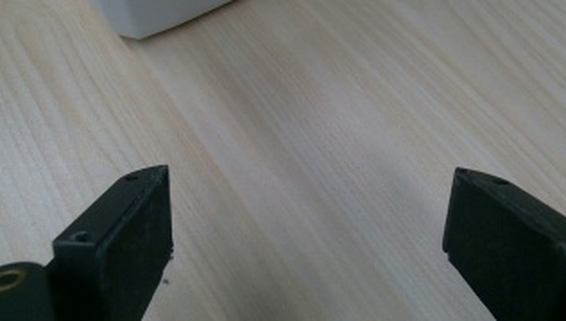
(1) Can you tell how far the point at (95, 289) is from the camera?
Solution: 6.5cm
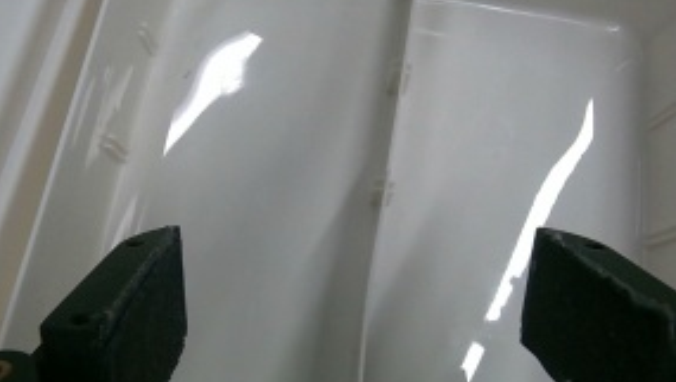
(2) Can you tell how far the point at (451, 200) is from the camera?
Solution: 16.2cm
